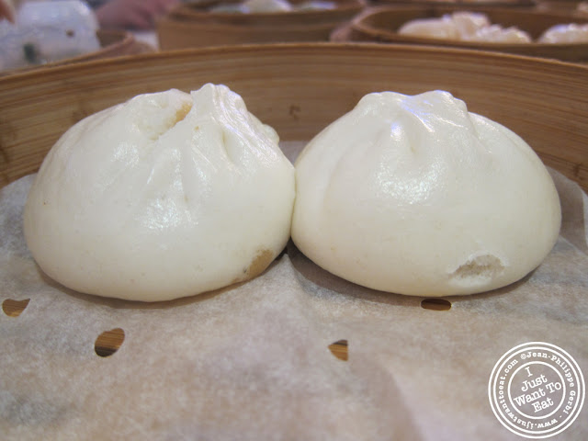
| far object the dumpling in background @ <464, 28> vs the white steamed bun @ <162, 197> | The dumpling in background |
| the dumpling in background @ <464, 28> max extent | 67 millimetres |
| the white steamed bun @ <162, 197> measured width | 70 millimetres |
